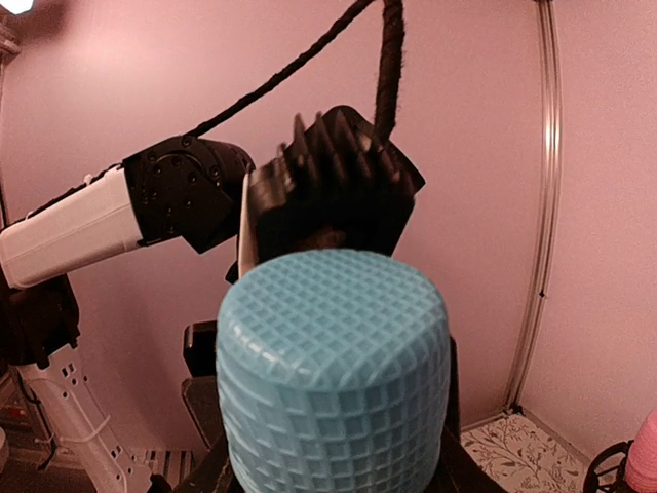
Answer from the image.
The camera sees the point at (x=158, y=368) at a depth of 0.508 m.
Subtracting the depth of the point at (x=589, y=384) from that of the point at (x=547, y=258) gives 0.126 m.
The point at (x=567, y=222) sits 0.604 m from the camera.
